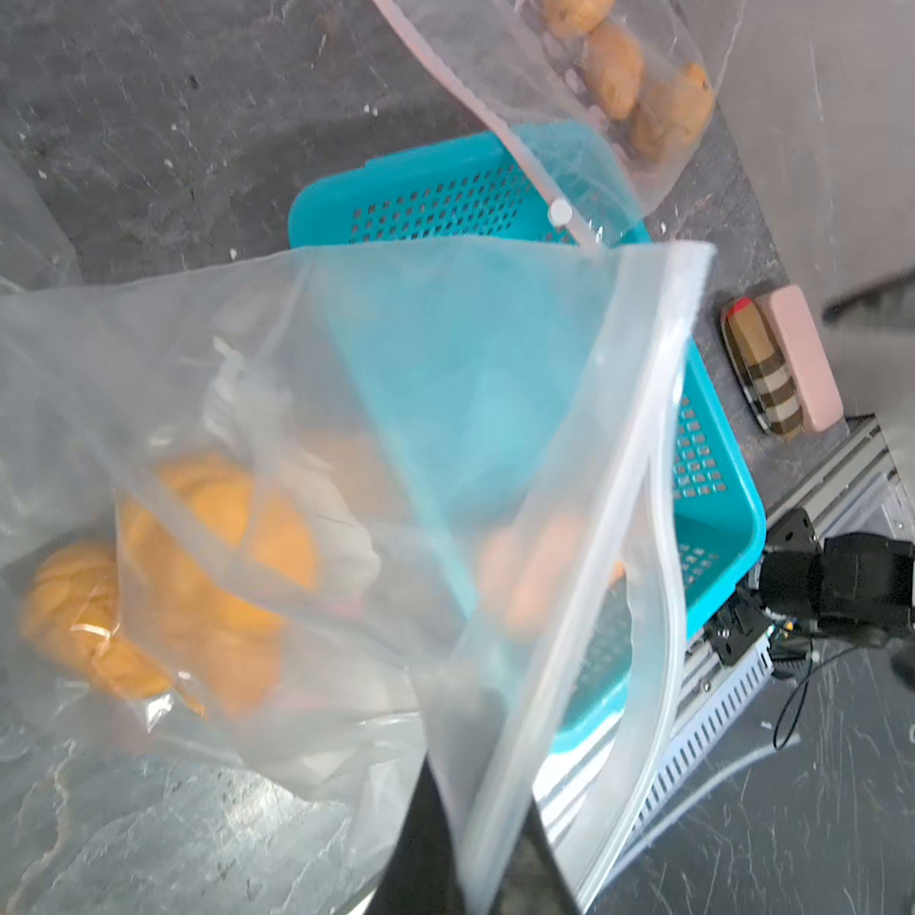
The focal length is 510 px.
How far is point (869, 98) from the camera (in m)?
0.585
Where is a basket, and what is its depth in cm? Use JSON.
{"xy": [446, 188], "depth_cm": 35.0}
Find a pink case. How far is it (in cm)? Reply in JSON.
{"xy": [782, 307], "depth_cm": 59.7}
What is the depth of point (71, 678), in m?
0.284
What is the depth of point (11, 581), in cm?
28.7
